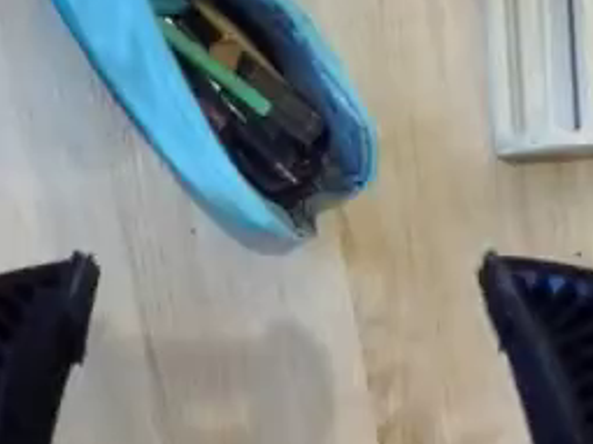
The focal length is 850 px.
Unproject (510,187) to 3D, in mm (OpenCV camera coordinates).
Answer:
(148, -24, 593)

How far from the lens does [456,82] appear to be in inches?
22.99

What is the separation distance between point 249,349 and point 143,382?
0.228 feet

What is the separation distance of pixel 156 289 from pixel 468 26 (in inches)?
10.90

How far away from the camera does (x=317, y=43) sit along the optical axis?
1.535 feet

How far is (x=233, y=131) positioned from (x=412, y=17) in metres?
0.161

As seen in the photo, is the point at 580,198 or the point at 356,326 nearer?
the point at 356,326

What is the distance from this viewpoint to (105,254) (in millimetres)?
517

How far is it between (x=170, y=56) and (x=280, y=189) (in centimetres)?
10.4

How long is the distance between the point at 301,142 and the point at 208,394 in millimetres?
167

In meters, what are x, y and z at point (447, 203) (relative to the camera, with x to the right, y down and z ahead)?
(0.102, -0.013, 0.579)

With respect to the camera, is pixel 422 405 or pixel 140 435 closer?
pixel 140 435

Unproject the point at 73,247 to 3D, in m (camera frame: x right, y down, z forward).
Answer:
(-0.135, 0.016, 0.512)

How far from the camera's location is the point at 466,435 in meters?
0.577

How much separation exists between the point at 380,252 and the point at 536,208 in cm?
12.0

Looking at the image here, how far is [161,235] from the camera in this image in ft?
1.728

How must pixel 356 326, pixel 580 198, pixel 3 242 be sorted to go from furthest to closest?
pixel 580 198 > pixel 356 326 > pixel 3 242

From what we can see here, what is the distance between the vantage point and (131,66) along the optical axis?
0.479 metres

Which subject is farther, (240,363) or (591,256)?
(591,256)

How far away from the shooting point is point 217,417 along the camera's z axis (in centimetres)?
53.1

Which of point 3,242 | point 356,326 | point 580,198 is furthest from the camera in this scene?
point 580,198

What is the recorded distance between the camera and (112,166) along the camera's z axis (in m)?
0.521

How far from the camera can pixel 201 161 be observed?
0.480m
